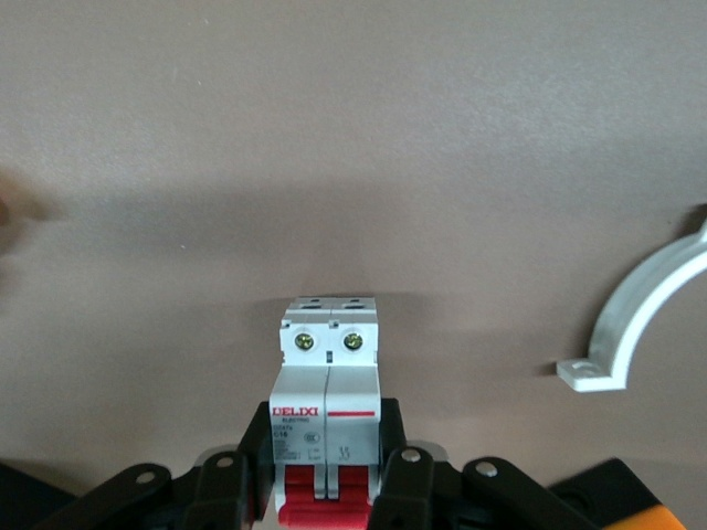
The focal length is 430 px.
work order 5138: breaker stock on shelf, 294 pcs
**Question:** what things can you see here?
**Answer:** a circuit breaker, a curved white piece, black gripper fingers

**Question:** Report the depth value at the surface at (336, 77).
**Answer:** roughly 6.8 inches

**Question:** Given the circuit breaker @ (327, 415) and the surface at (376, 304), return the one closer to the camera.
**Answer:** the circuit breaker @ (327, 415)

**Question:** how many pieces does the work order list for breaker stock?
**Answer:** it lists 294 pcs.

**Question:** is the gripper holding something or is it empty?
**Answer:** it's holding something between its black fingers.

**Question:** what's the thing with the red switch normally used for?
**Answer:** cutting off power when a circuit overloads

**Question:** Does the surface at (316, 324) or the surface at (403, 271) sit farther from the camera?
**Answer:** the surface at (403, 271)

**Question:** Taking 3 inches as the threshold, is the surface at (265, 170) beyond it from the camera?
**Answer:** yes

